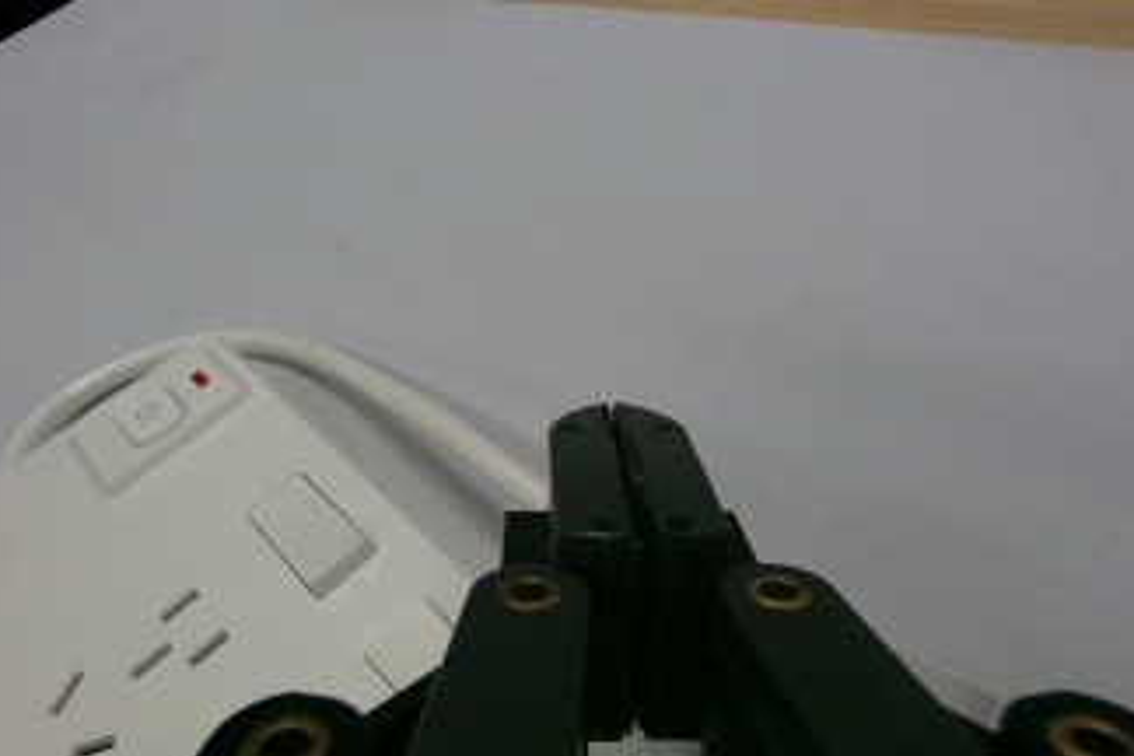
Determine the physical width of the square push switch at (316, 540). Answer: 0.013 m
